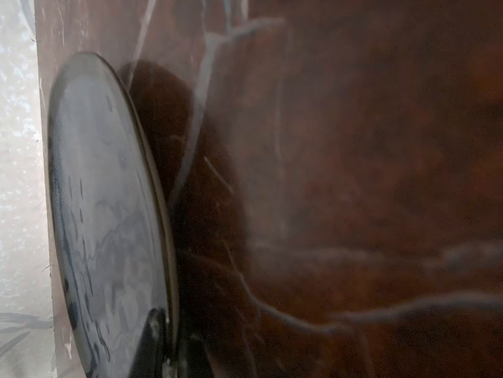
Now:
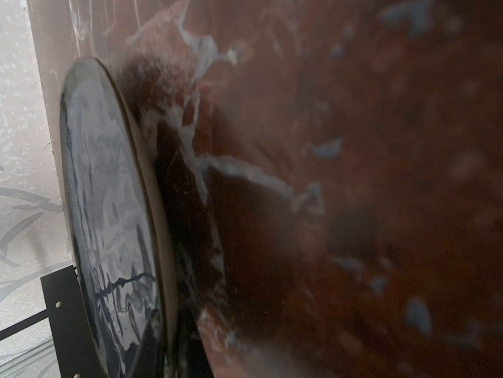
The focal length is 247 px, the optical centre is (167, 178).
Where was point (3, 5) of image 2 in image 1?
[15, 140]
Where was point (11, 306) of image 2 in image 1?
out of view
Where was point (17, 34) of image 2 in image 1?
[26, 164]
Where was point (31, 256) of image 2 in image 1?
out of view
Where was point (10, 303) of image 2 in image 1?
out of view
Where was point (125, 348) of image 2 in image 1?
out of view
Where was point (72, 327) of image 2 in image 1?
out of view
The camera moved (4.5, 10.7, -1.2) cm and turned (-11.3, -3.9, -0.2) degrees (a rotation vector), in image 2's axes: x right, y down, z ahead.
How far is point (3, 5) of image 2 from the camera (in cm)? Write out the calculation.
In image 1: (15, 140)
Lens distortion: small, but non-square pixels can throw off triangulation
Estimated depth: about 33.4 cm
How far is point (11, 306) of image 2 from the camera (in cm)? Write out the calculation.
In image 1: out of view, so can't triangulate
Estimated depth: about 69.0 cm
